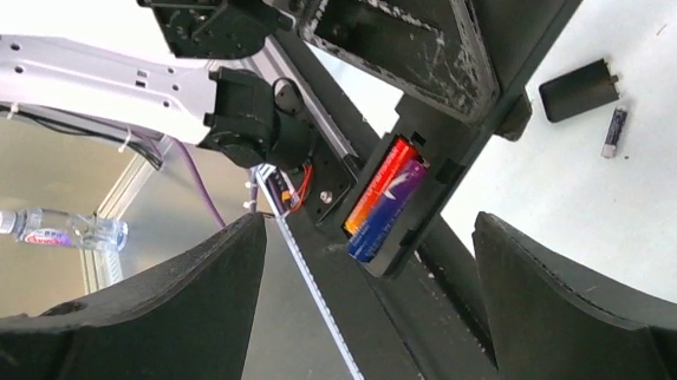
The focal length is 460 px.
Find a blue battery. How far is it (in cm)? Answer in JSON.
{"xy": [365, 242], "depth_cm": 17.0}
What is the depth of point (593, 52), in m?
0.386
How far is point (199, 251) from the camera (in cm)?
10.8
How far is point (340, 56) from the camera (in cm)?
17.1
